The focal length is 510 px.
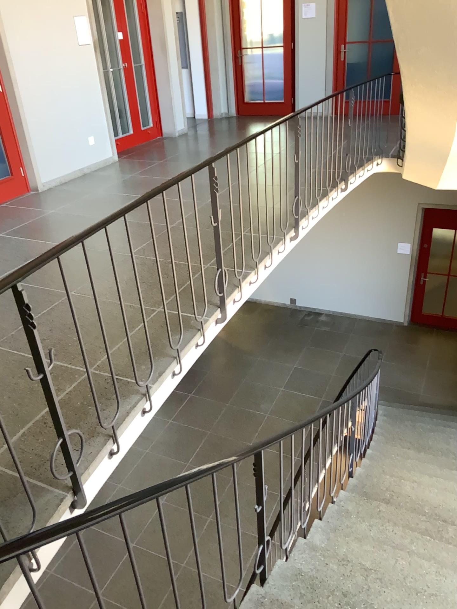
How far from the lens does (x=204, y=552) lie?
6.37 feet

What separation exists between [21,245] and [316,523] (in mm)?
3138

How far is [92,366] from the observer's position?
2.46 meters

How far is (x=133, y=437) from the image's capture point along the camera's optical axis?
240cm

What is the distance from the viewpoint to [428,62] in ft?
9.17

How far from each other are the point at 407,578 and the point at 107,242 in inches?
97.2

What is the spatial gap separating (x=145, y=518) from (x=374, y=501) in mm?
2643

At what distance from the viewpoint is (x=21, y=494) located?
76.7 inches

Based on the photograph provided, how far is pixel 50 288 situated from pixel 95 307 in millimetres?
1501

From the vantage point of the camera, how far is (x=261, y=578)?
8.43 ft

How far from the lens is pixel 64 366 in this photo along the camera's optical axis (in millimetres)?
2432

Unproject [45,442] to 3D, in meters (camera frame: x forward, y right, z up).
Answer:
(2.12, -0.76, -0.61)

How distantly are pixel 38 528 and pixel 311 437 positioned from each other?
71.6 inches

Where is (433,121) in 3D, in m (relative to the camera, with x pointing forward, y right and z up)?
(3.63, 1.48, 1.27)

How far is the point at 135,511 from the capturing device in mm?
1656

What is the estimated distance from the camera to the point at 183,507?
5.97 ft

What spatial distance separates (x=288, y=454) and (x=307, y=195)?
256 centimetres

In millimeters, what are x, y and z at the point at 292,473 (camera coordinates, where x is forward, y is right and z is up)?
(2736, 353, -949)
